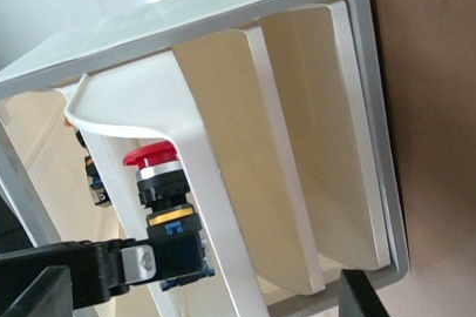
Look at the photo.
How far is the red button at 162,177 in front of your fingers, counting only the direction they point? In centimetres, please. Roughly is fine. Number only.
14
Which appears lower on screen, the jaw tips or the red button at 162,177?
the jaw tips
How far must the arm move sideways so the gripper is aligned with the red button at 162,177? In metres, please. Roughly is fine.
left by 0.04
